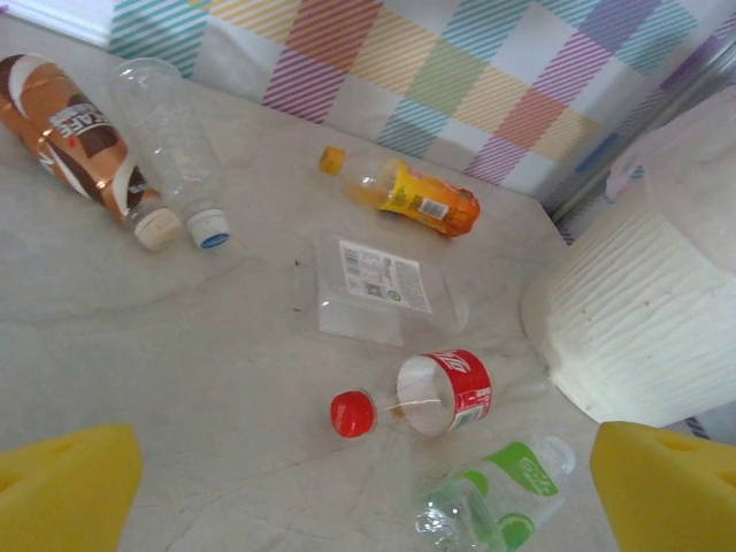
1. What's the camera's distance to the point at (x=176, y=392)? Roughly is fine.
0.29 m
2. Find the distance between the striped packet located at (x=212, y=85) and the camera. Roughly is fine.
Can't see any striped packet
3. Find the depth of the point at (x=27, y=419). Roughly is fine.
0.24 m
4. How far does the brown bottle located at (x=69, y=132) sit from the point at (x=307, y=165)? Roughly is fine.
0.27 m
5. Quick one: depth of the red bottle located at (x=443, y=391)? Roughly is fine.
0.33 m
